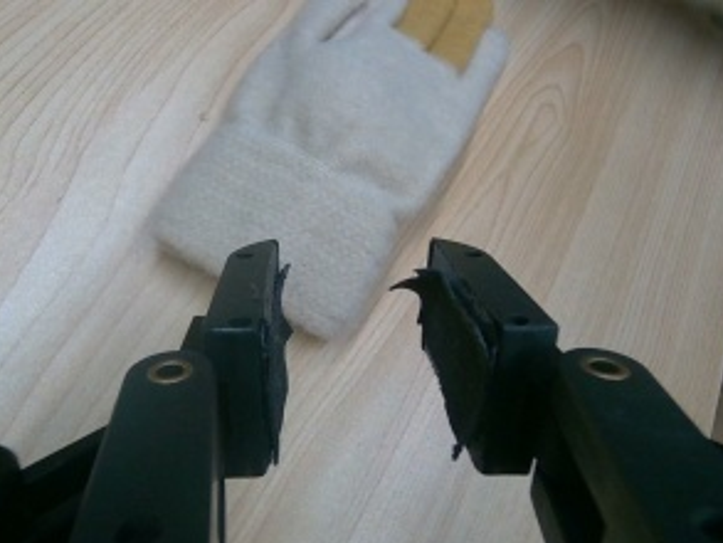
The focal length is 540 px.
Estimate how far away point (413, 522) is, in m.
0.170
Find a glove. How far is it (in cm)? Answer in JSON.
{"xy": [319, 166], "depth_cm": 18.4}
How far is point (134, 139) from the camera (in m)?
0.196
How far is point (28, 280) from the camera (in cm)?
16.9
